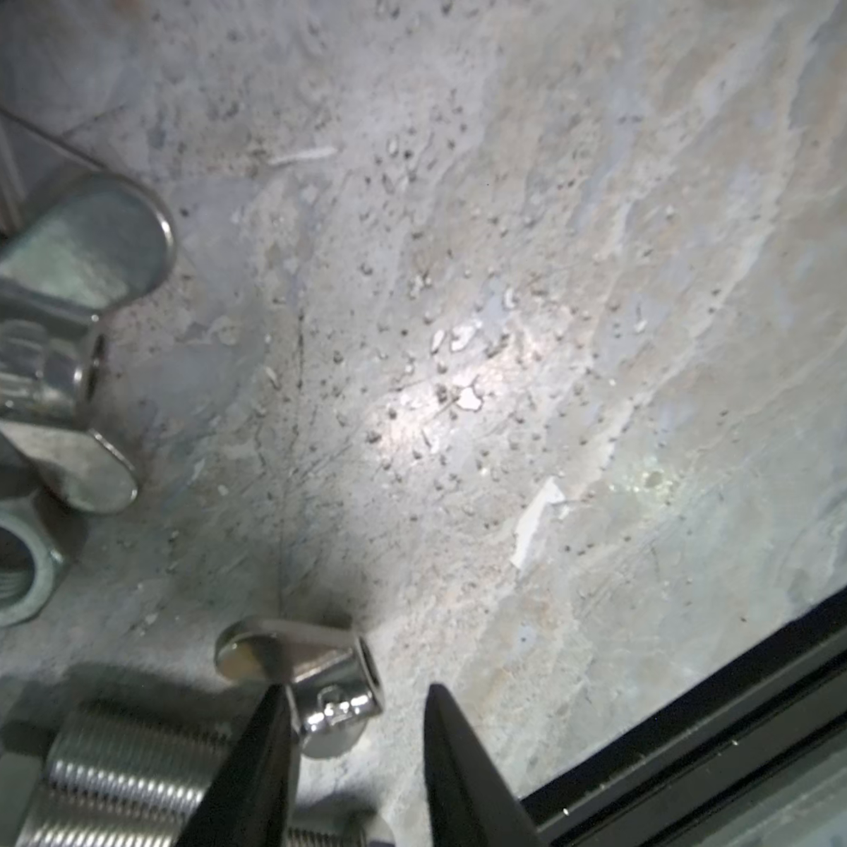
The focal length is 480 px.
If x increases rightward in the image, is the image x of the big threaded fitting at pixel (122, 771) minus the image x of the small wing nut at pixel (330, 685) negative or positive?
negative
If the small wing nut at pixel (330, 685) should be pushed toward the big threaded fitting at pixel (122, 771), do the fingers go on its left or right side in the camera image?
right
